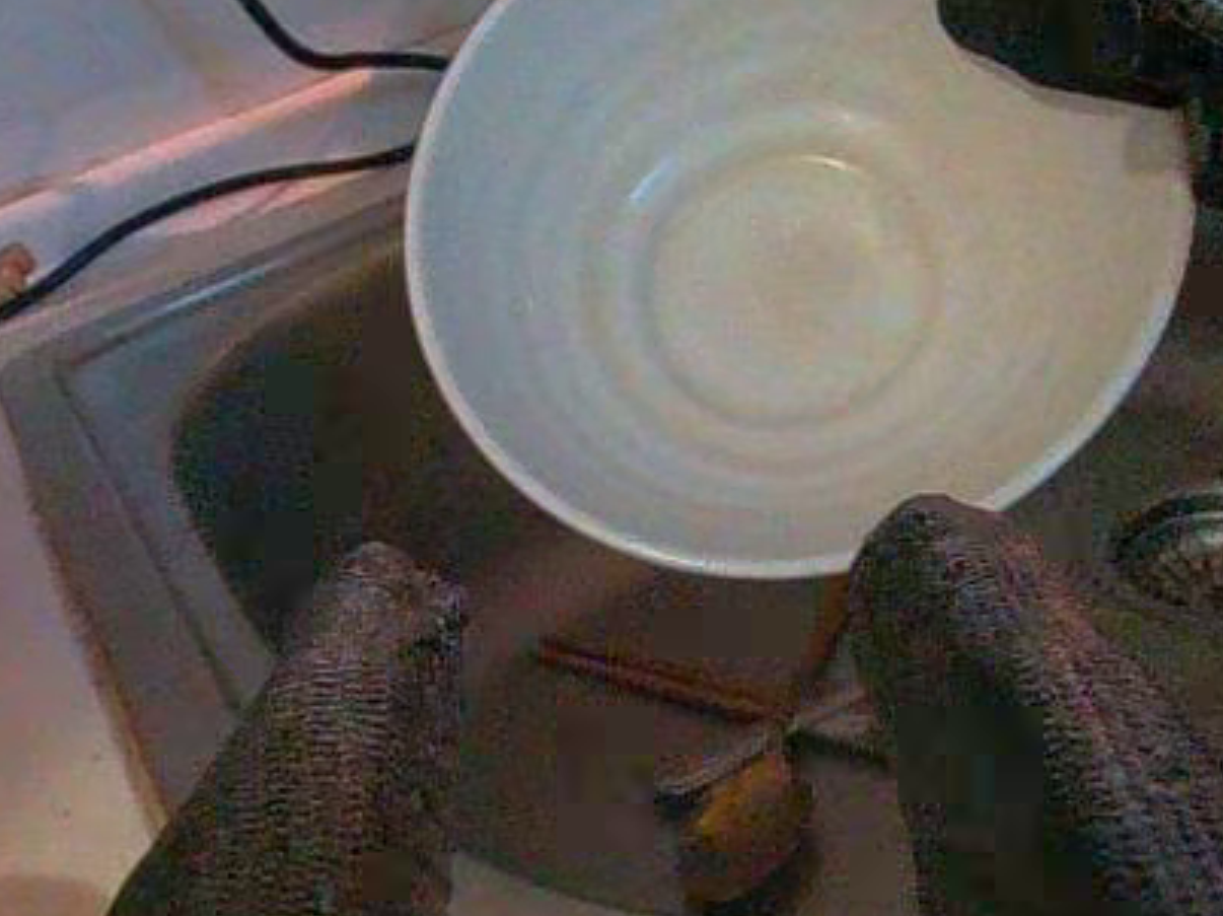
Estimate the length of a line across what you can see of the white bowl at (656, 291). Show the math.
Real size ~ 14.1 cm
Opposite edges: (451, 407), (1024, 84)
Size in pixels = sqrt((1024 - 451)**2 + (407 - 84)**2) = 658 px
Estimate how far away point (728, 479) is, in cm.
27.6
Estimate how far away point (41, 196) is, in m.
0.47
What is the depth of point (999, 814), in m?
0.07
